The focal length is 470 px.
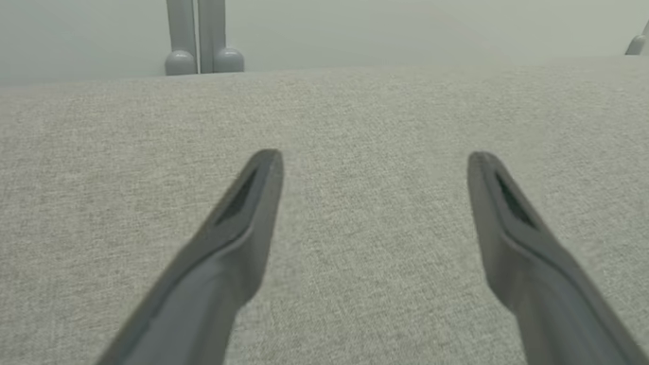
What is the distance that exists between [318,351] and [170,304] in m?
0.123

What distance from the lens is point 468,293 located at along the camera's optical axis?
0.686ft

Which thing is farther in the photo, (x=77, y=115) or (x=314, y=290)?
(x=77, y=115)

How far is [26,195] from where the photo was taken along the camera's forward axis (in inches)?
9.10

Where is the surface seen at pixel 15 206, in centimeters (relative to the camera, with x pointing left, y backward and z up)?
(14.4, -22.5, -1.1)

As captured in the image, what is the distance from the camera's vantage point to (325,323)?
0.192m

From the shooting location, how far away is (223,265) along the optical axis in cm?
7.8

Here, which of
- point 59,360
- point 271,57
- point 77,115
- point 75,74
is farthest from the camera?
point 271,57

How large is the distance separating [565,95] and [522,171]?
5.99 inches

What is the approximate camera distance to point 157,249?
21.3cm

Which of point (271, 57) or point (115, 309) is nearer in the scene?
point (115, 309)

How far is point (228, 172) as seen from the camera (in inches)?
10.13

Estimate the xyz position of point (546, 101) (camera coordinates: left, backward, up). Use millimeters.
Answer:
(-188, -373, 68)

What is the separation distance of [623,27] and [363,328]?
3.513ft

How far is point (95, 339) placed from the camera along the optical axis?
0.180 m

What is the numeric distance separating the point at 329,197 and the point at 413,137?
0.087 m

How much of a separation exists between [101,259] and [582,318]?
0.194m

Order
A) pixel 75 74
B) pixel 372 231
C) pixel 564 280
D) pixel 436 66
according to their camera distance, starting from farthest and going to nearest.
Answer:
pixel 75 74
pixel 436 66
pixel 372 231
pixel 564 280

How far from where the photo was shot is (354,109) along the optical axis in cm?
33.1

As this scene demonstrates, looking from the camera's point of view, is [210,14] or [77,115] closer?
[77,115]

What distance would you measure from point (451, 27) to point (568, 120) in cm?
49.4

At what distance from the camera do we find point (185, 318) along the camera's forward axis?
0.229ft

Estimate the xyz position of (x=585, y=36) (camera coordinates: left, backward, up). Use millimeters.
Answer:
(-555, -917, 311)
